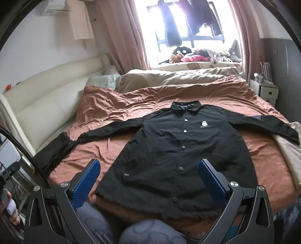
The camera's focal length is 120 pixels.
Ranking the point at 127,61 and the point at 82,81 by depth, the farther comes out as the point at 127,61.
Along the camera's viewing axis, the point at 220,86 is 70.5 cm out.
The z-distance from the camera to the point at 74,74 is 111.7 cm.
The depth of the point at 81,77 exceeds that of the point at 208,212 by 104.2 cm.
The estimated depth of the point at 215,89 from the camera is 72.9 cm.
